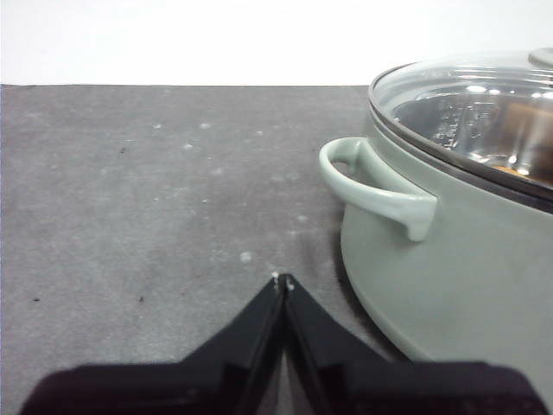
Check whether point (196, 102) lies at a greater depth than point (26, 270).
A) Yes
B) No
A)
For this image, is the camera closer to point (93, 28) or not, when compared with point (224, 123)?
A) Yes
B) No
B)
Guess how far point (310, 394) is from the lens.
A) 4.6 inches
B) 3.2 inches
B)
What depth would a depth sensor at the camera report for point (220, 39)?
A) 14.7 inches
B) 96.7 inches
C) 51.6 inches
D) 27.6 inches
D)
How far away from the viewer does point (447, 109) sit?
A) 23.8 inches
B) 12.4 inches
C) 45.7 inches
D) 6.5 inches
B)
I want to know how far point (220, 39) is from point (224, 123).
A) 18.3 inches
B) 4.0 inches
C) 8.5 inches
C)
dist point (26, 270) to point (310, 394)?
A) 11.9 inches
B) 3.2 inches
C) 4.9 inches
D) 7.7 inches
A)
